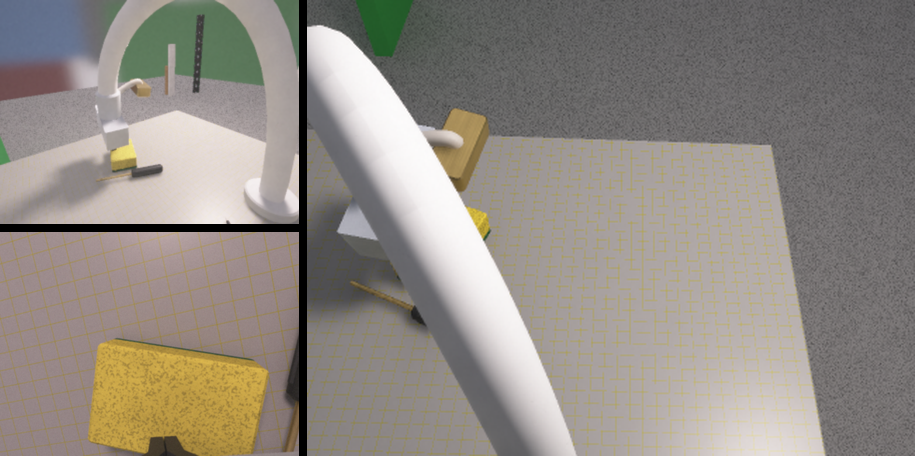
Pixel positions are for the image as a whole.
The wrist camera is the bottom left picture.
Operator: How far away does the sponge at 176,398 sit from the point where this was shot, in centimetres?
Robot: 15.8 cm
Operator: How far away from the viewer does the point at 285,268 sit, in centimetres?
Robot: 17.4 cm
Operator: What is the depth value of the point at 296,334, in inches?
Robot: 7.0 in
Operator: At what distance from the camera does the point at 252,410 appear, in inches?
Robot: 6.0 in
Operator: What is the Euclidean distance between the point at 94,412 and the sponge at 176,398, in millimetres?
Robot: 52 mm
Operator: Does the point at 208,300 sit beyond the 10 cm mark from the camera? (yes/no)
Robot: Yes
